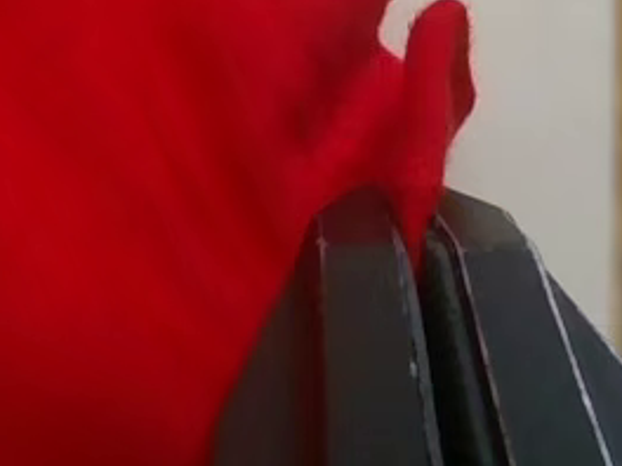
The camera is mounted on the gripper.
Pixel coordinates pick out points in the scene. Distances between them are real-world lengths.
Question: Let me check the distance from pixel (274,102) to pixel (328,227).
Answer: About 26 millimeters.

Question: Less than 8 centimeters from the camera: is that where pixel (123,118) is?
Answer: no

